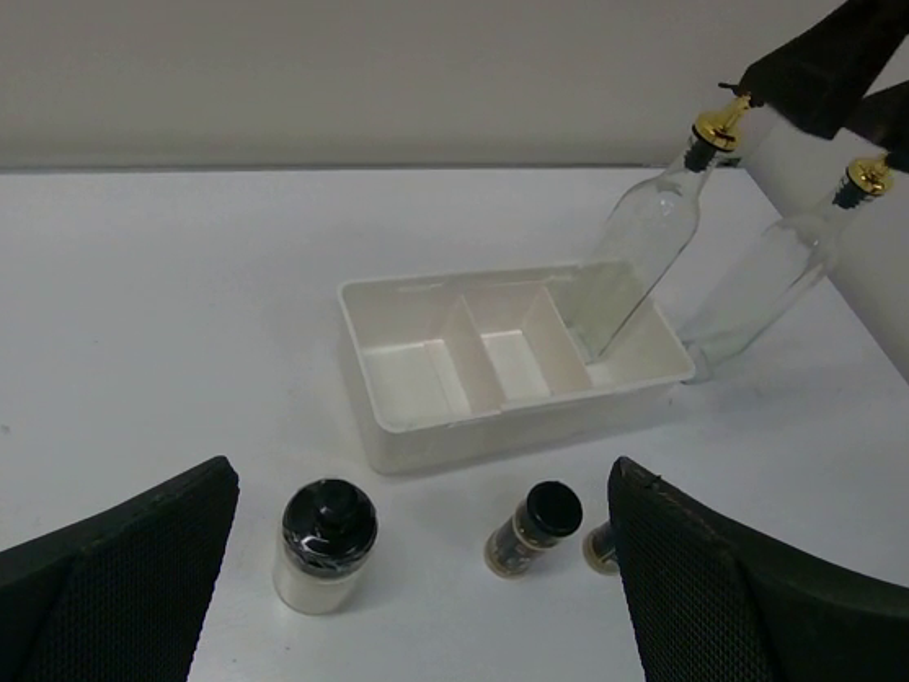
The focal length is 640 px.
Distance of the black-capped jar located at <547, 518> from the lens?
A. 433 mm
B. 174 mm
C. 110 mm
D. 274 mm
A
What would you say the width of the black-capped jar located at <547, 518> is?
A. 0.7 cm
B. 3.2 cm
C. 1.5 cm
B
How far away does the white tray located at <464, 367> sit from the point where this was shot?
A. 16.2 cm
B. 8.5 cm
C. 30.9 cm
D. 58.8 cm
D
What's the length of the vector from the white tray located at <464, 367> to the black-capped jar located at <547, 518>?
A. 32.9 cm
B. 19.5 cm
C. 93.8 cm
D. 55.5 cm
B
